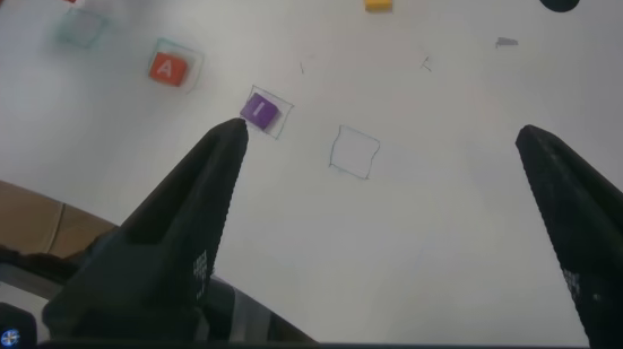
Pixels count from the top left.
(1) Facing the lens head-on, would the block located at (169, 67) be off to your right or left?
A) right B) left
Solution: A
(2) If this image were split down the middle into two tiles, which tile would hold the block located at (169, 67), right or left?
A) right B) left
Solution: B
